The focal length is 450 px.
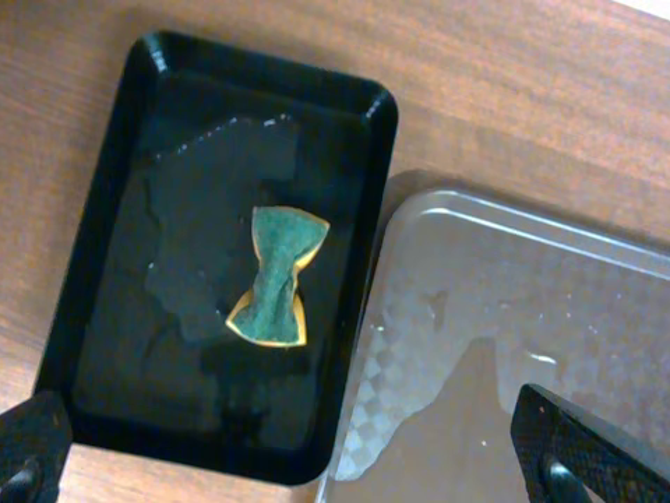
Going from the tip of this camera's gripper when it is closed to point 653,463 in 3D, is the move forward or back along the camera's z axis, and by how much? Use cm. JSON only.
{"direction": "back", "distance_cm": 2.9}

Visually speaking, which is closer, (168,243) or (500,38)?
(168,243)

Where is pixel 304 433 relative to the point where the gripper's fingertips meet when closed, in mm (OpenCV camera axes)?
(-12, 95, 225)

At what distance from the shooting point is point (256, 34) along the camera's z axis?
35.2 centimetres

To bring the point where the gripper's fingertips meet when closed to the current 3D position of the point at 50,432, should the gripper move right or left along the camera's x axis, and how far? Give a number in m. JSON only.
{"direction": "left", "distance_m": 0.046}

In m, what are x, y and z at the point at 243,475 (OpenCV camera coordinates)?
(-0.061, 0.147, 0.292)

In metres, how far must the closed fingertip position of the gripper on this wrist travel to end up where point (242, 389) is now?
0.237

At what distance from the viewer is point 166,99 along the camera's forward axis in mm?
332

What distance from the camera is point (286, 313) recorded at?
0.979ft

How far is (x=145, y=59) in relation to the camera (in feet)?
1.023

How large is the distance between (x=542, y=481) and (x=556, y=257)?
12.28 inches

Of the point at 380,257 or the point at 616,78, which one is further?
the point at 616,78

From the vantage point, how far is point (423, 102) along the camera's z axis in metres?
0.368

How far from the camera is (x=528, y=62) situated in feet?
1.275

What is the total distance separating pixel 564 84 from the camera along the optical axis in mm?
391

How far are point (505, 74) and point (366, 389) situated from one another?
0.906ft

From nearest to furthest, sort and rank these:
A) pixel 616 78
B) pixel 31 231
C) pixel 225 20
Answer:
pixel 31 231, pixel 225 20, pixel 616 78

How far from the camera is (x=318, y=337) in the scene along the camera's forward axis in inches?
12.97

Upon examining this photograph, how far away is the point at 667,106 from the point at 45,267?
51.3 centimetres

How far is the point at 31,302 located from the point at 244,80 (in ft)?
0.729

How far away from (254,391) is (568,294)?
0.251 m

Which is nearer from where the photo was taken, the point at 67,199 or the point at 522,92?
the point at 67,199

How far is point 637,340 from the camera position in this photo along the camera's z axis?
1.218 feet

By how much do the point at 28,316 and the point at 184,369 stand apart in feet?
0.378

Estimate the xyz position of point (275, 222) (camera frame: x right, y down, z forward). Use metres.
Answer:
(-0.040, -0.019, 0.301)

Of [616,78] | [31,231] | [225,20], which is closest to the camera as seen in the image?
[31,231]

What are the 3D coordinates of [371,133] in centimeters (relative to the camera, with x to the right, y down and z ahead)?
(2.7, -9.0, 35.2)
